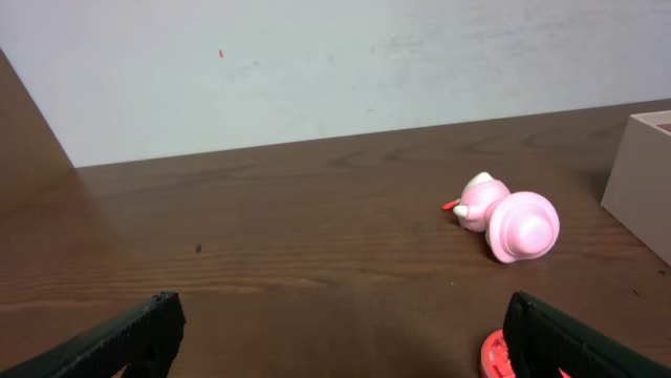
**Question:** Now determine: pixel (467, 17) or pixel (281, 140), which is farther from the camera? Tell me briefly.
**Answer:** Pixel (281, 140) is further.

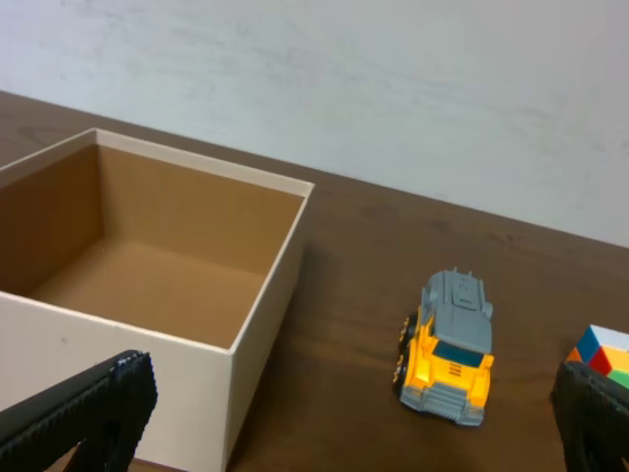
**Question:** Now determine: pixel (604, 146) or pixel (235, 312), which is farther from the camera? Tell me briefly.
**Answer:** Pixel (604, 146) is further.

